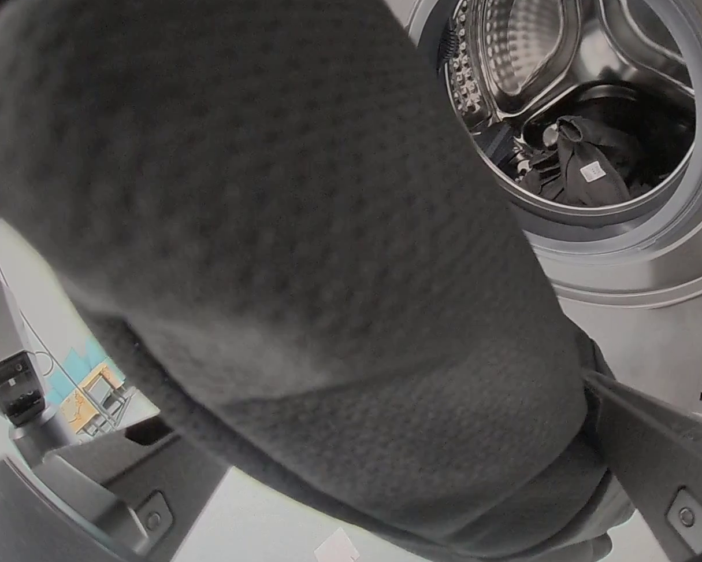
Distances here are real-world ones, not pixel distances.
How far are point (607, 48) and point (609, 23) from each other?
42mm

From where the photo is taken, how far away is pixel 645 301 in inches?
8.65

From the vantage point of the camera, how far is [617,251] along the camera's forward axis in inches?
8.49

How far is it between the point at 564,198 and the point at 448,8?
0.281 metres

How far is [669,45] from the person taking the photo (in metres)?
0.168

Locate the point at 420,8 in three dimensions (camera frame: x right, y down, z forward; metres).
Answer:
(0.053, -0.250, 0.202)

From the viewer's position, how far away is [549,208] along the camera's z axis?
0.318 metres

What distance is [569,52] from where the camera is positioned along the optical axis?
0.296 metres

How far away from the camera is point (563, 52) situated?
303 mm

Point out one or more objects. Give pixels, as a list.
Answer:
- garment (245, 181)

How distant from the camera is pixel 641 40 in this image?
0.195 m

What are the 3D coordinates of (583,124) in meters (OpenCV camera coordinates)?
(0.257, -0.169, 0.239)

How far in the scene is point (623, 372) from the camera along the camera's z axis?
311mm
